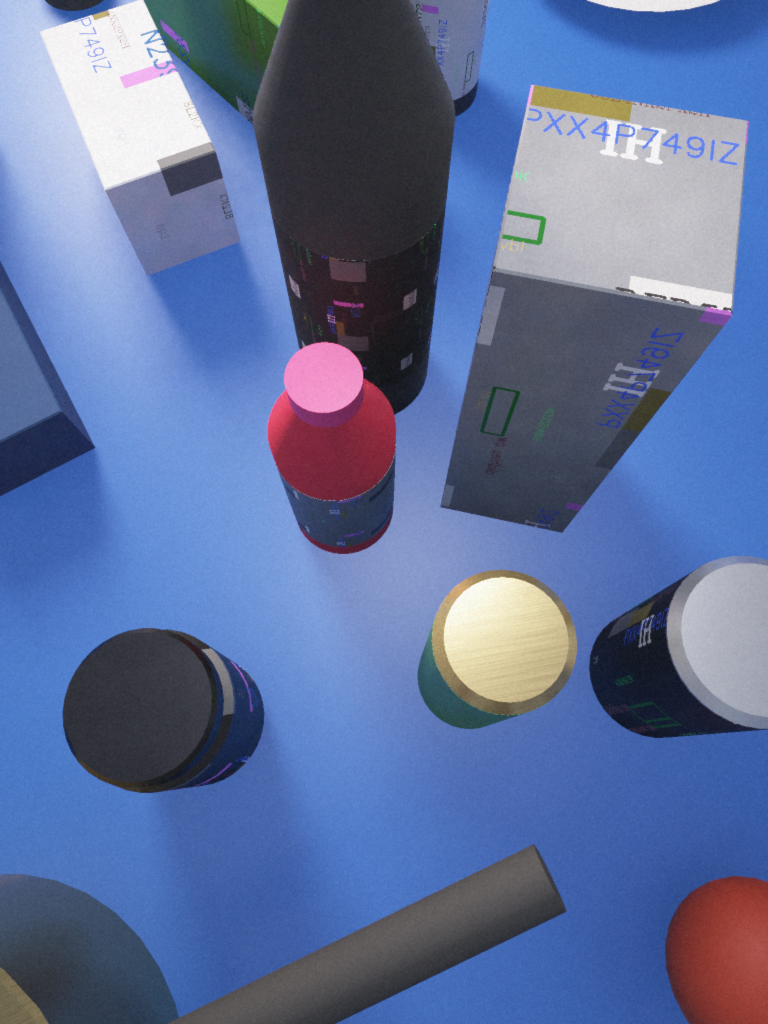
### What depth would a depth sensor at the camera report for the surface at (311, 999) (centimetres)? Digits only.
23.5

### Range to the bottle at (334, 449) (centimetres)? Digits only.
30.1

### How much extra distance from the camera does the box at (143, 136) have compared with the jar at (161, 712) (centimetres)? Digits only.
13.0

